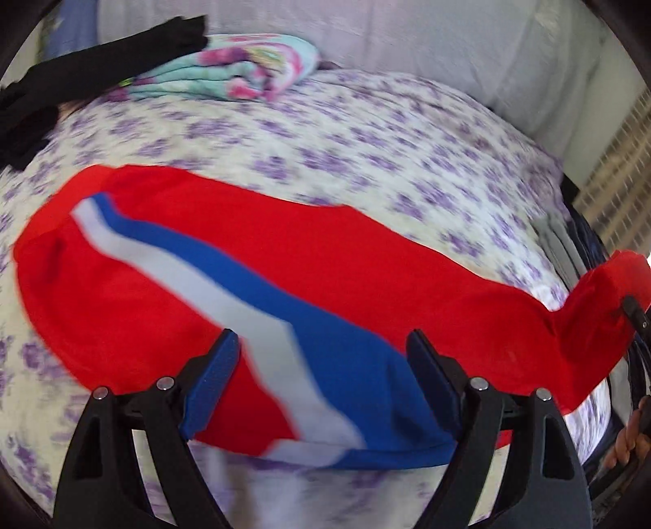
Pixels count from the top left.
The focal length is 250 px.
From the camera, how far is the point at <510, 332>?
17.6 centimeters
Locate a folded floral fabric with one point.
<228, 68>
